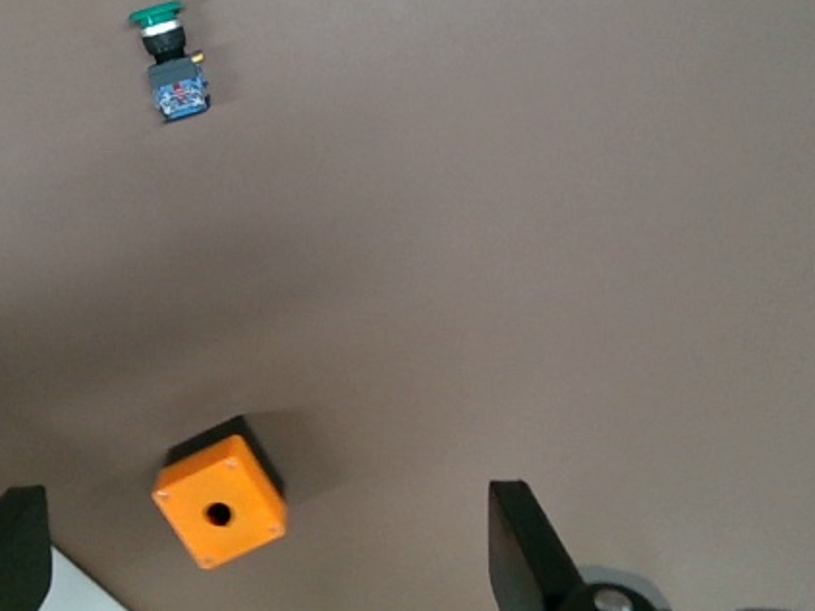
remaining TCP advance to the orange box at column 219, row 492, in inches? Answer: Approximately 14.8 in
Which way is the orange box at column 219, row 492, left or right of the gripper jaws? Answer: Left
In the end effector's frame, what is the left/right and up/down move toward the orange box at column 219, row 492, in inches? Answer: Left: 2.4 in, then down: 7.3 in
